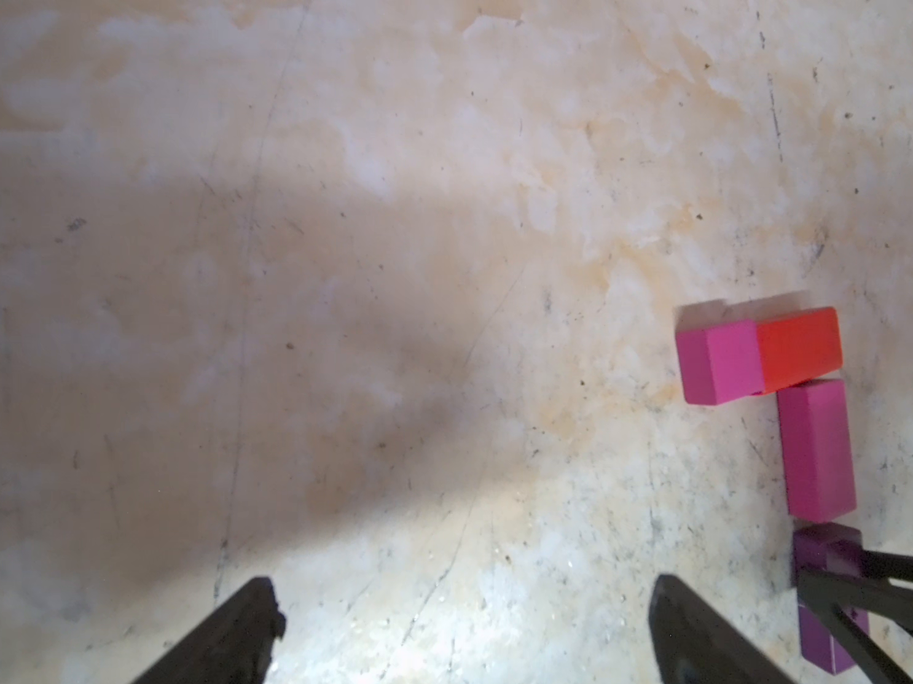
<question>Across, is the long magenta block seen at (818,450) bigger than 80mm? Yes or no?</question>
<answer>No.</answer>
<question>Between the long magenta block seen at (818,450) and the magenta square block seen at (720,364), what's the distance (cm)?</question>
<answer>7.5cm.</answer>
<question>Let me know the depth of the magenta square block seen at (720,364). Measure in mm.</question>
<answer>169mm.</answer>
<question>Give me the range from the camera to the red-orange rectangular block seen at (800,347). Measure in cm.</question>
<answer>18.8cm.</answer>
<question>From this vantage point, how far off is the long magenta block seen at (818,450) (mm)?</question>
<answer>192mm.</answer>
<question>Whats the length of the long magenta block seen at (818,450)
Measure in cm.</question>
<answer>6.3cm.</answer>
